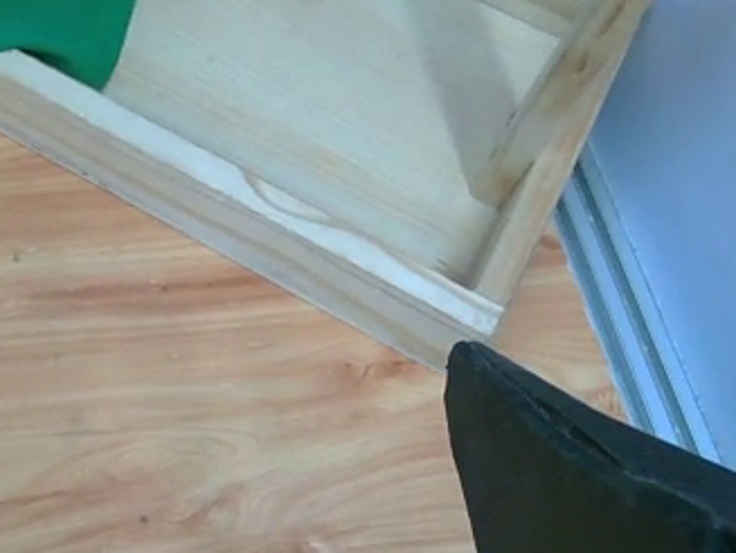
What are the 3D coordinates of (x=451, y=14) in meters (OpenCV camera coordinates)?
(0.046, -0.151, 0.515)

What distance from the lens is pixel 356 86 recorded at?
0.48m

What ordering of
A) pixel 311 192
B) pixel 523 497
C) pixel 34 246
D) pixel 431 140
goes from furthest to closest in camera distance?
1. pixel 431 140
2. pixel 311 192
3. pixel 34 246
4. pixel 523 497

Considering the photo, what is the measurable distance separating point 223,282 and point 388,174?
10.5 centimetres

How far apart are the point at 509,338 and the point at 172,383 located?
0.16m

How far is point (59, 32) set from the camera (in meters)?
0.41

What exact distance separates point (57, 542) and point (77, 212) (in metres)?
0.16

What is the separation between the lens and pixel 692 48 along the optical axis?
45.3 cm

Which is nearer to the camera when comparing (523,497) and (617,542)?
(617,542)

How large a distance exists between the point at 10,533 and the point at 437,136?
0.29 m

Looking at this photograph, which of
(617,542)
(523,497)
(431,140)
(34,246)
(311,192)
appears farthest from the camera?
(431,140)

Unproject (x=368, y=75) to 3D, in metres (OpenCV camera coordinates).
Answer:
(-0.001, -0.110, 0.481)

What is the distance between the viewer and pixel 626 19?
0.34m

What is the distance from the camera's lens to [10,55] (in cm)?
37.9

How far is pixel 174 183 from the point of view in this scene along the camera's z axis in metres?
0.39

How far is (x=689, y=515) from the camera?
8.3 cm

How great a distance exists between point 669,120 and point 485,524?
38.5cm

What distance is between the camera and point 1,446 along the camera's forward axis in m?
0.36

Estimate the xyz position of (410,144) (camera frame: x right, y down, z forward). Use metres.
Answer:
(0.021, -0.069, 0.468)

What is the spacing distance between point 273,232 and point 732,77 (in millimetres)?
224

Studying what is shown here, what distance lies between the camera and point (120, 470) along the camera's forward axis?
364mm

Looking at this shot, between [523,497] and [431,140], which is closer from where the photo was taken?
[523,497]

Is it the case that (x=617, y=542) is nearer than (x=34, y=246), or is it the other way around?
(x=617, y=542)
